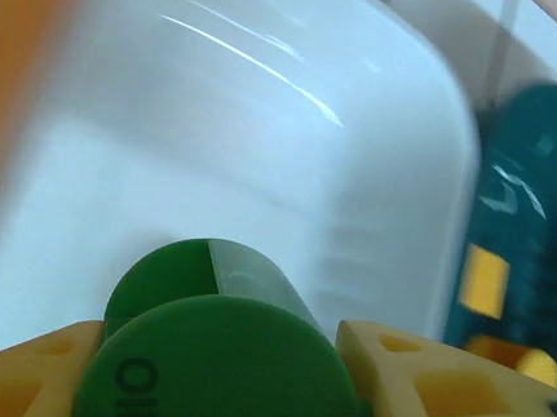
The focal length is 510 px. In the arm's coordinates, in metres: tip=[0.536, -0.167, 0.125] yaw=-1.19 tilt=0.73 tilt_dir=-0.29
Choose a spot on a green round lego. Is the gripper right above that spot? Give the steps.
Green round lego: pixel (224, 367)
Going straight down, the gripper lands at: (70, 276)
Error right in the image ~ -0.017 m (measured parallel to the ground, though from here the point appears right of the landing spot)
Error up in the image ~ 0.008 m (measured parallel to the ground, though from here the point appears below the landing spot)
Image right, in the arm's axes = (cos(yaw), sin(yaw)) = (cos(-1.19), sin(-1.19)) = (0.372, -0.928)
Image up, in the arm's axes = (-sin(yaw), cos(yaw)) = (0.928, 0.372)
Move = error right * image right + error up * image up = -0.017 * (0.372, -0.928) + 0.008 * (0.928, 0.372) = (0.001, 0.019) m
New position = tip + move = (0.536, -0.167) + (0.001, 0.019) = (0.537, -0.148) m
Length of the move = sqrt(0.001**2 + 0.019**2) = 0.019 m
Lined up (within 0.02 m)? 0.019 < 0.02, so yes
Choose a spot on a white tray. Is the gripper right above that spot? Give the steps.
White tray: pixel (224, 83)
Going straight down, the gripper lands at: (70, 276)
Error right in the image ~ 0.062 m
Error up in the image ~ 0.080 m
Image right, in the arm's axes = (cos(yaw), sin(yaw)) = (cos(-1.19), sin(-1.19)) = (0.372, -0.928)
Image up, in the arm's axes = (-sin(yaw), cos(yaw)) = (0.928, 0.372)
Move = error right * image right + error up * image up = 0.062 * (0.372, -0.928) + 0.080 * (0.928, 0.372) = (0.097, -0.028) m
New position = tip + move = (0.536, -0.167) + (0.097, -0.028) = (0.633, -0.195) m
Length of the move = sqrt(0.097**2 + (-0.028)**2) = 0.101 m
Lined up (within 0.02 m)? 0.101 >= 0.02, so no
